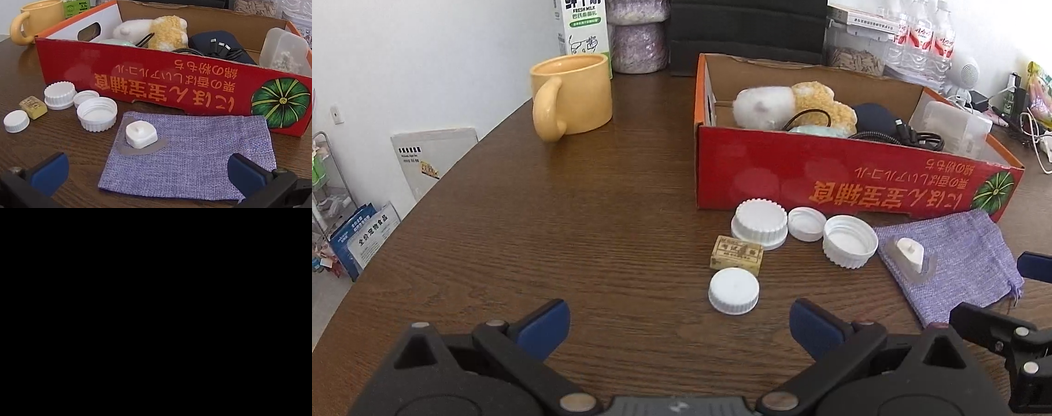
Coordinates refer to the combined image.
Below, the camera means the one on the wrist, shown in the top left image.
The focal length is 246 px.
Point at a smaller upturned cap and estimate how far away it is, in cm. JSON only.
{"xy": [86, 97], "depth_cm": 27.6}
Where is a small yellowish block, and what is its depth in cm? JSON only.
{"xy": [33, 106], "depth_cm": 25.5}
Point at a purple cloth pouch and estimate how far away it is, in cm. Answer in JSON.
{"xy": [191, 156], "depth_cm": 20.6}
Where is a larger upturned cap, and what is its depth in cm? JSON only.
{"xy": [96, 114], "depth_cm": 23.8}
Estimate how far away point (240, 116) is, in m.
0.227
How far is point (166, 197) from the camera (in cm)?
17.2
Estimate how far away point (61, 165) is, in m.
0.112
